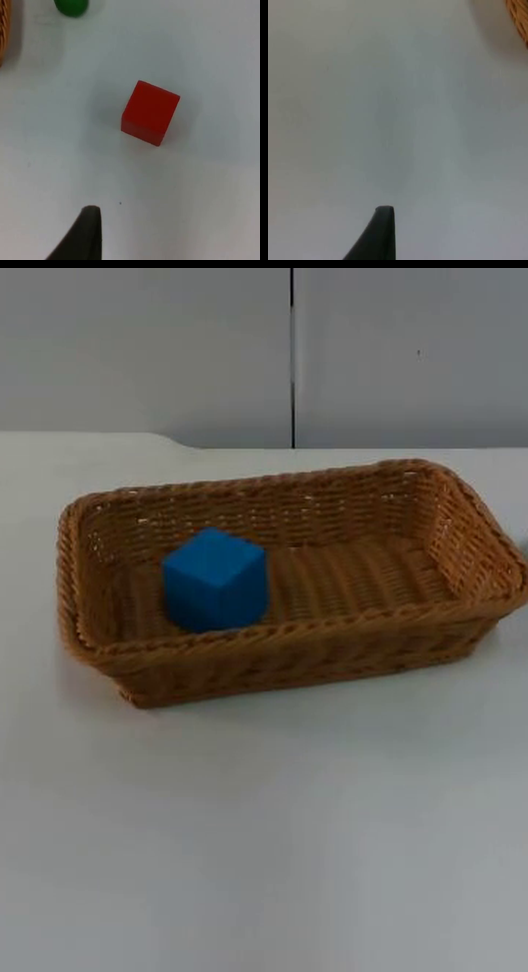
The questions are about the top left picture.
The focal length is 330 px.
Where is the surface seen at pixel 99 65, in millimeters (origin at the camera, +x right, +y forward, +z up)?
(-38, 413, 80)

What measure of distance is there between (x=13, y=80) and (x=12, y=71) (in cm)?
1.2

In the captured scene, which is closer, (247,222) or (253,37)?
(247,222)

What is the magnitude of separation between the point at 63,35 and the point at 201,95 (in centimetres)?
19.0

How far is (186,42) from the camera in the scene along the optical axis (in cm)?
43.0

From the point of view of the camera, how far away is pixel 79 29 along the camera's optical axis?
430 mm

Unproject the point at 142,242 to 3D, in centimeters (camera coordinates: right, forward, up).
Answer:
(1.3, 34.6, -11.9)

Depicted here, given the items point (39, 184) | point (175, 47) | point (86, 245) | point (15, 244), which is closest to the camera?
point (86, 245)

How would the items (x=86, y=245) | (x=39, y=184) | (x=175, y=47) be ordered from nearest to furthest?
(x=86, y=245)
(x=39, y=184)
(x=175, y=47)

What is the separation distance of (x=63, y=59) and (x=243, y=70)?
224 millimetres

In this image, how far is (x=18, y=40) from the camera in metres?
0.420

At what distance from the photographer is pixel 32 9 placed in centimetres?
43.7

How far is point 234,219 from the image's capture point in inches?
14.13

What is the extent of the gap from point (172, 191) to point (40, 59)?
22.7 cm

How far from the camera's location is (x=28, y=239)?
1.117 ft

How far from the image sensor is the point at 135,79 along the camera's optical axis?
41.0cm

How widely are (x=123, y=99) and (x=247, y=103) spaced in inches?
5.86

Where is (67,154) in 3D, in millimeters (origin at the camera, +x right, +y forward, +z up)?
(-71, 373, -28)

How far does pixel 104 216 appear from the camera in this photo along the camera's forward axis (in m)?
0.352

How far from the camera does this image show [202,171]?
1.228ft

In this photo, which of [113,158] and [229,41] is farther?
[229,41]

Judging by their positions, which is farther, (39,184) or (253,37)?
(253,37)

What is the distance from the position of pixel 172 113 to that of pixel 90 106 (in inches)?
4.11
